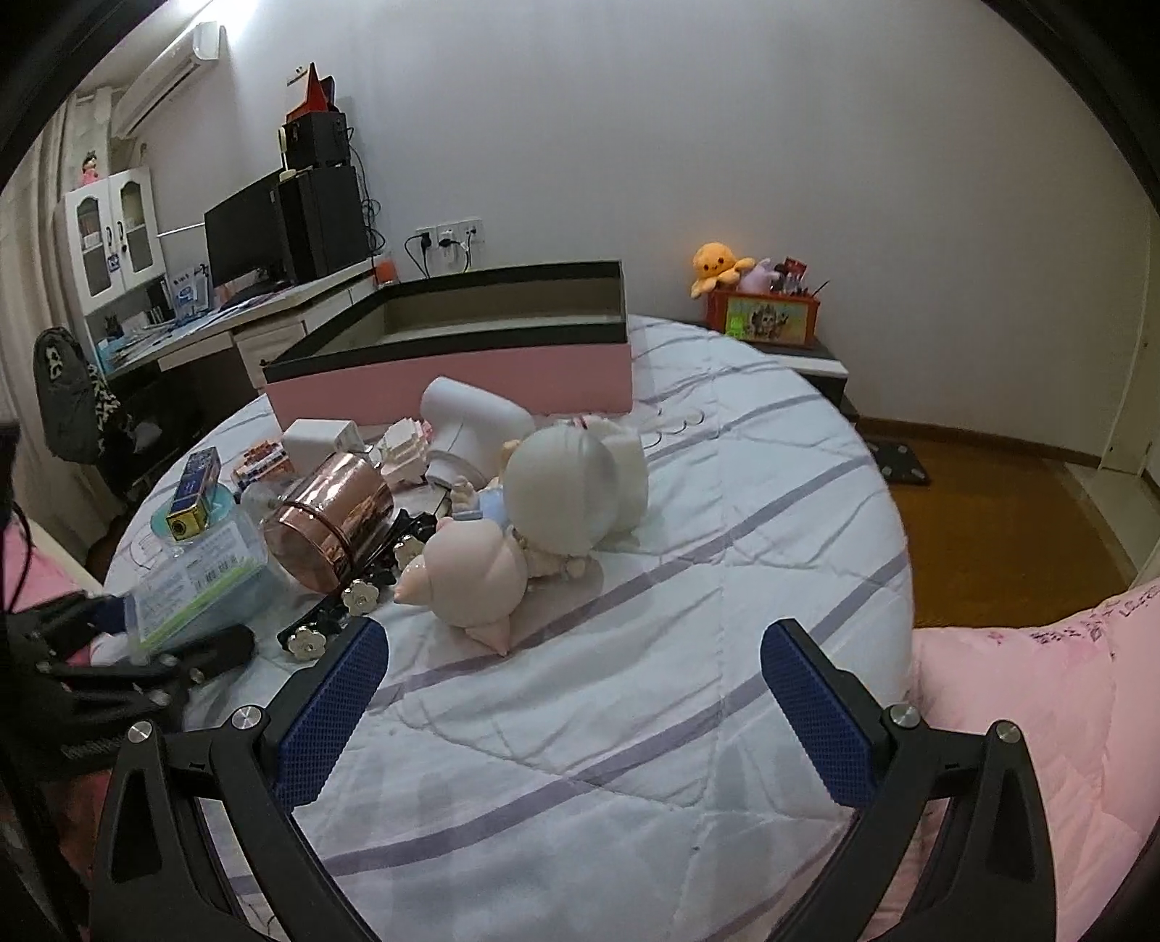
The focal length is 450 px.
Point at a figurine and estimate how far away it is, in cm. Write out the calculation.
Position in the image: (469, 574)
Edges: (423, 550), (521, 600)
Apparent size = √((521 − 423)² + (600 − 550)²) = 110 px
Actual size ≈ 3.7 cm
Distance = focal length × actual size ÷ apparent size = 450 × 3.7 ÷ 110 = 15.1 cm
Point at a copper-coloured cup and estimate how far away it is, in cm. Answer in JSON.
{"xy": [332, 521], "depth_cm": 16.8}
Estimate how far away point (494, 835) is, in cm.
9.6
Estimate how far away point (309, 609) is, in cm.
16.5
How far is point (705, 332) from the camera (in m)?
0.384
